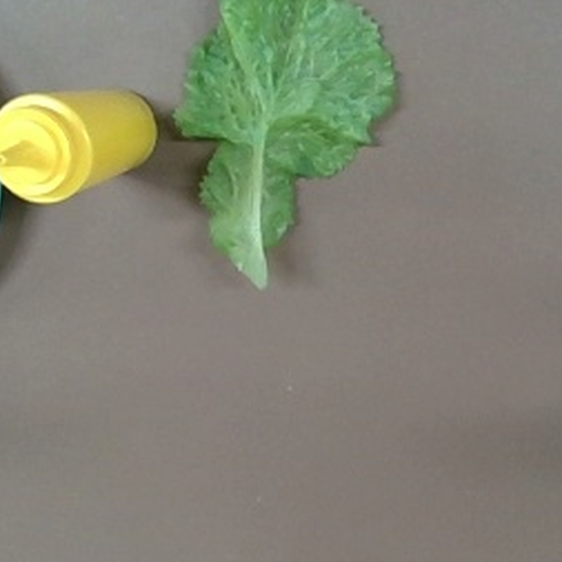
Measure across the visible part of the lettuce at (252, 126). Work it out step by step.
Real span ≈ 13.7 cm
Endpoints: (200, 198), (344, 0)
Apparent span = sqrt((344 - 200)^2 + (198 - 0)^2) = 245 px
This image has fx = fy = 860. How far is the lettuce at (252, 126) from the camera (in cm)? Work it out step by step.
Distance = focal length * real span / apparent span = 860 * 13.7 / 245 = 48.1 cm
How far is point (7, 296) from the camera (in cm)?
55.2
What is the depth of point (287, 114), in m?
0.483
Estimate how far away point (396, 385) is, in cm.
55.4
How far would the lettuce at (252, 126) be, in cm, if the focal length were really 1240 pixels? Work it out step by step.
Distance = focal length * real span / apparent span = 1240 * 13.7 / 245 = 69.3 cm
